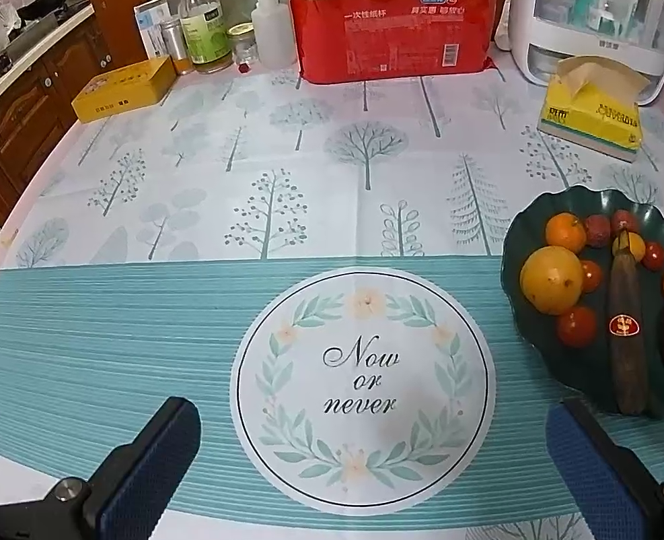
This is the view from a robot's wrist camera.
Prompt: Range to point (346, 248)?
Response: Approximately 37.9cm

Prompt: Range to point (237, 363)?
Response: Approximately 32.3cm

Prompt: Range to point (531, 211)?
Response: Approximately 35.2cm

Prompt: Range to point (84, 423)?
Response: Approximately 30.2cm

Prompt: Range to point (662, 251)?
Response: Approximately 30.3cm

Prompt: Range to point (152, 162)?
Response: Approximately 50.4cm

